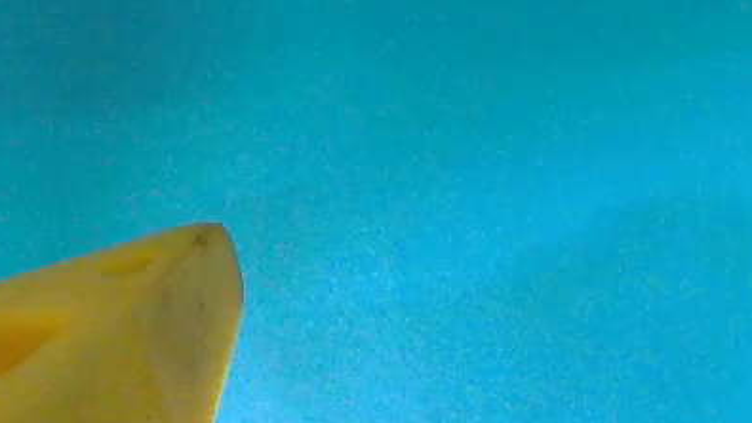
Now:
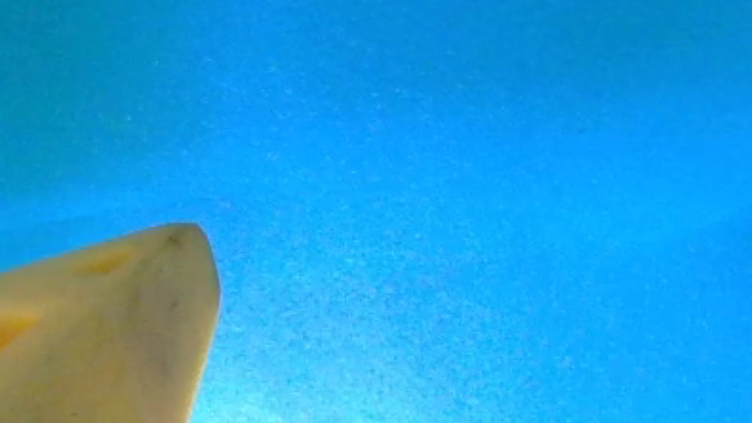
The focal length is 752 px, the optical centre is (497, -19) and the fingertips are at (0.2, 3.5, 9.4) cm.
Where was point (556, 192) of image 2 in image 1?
[552, 187]
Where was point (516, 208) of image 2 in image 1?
[518, 202]
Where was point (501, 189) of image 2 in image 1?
[505, 185]
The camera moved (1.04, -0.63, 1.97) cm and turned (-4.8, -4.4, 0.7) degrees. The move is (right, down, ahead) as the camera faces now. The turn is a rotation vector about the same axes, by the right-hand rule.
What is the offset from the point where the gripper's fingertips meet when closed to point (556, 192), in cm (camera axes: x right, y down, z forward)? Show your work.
Same point in image 1: (552, 187)
Lens distortion: small
Without the rotation = (552, 187) rotated by (4.8, 4.4, -0.7) degrees = (611, 121)
Disparity in y = 121 - 192 = -71 px
Pixels from centre = 121 - (-19) = 140 px
Depth = (focal length · move down - pixels from centre · move ahead) / disparity = (752 · (-0.63) - 140 · 1.97) / (-71) = (-473.76 - 275.8) / (-71) = -749.56 / (-71) = 10.6 cm
Right of the camera = (x - centre x) · depth / focal length = (556 - 497) · 10.6 / 752 = 0.8 cm
Down from the camera = (y - centre y) · depth / focal length = (192 - (-19)) · 10.6 / 752 = 3.0 cm
From the fingertips = (right, down, depth) - fingertips = (0.8, 3.0, 10.6) - (0.2, 3.5, 9.4) = (0.6, -0.5, 1.2) cm
Between the fingers? maybe
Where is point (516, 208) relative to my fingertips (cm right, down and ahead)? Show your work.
Same point in image 1: (518, 202)
Lens distortion: small
Without the rotation = (518, 202) rotated by (4.8, 4.4, -0.7) degrees = (577, 135)
Disparity in y = 135 - 208 = -73 px
Pixels from centre = 135 - (-19) = 154 px
Depth = (focal length · move down - pixels from centre · move ahead) / disparity = (752 · (-0.63) - 154 · 1.97) / (-73) = (-473.76 - 303.38) / (-73) = -777.14 / (-73) = 10.6 cm
Right of the camera = (x - centre x) · depth / focal length = (516 - 497) · 10.6 / 752 = 0.3 cm
Down from the camera = (y - centre y) · depth / focal length = (208 - (-19)) · 10.6 / 752 = 3.2 cm
From the fingertips = (right, down, depth) - fingertips = (0.3, 3.2, 10.6) - (0.2, 3.5, 9.4) = (0.1, -0.3, 1.2) cm
Between the fingers? maybe
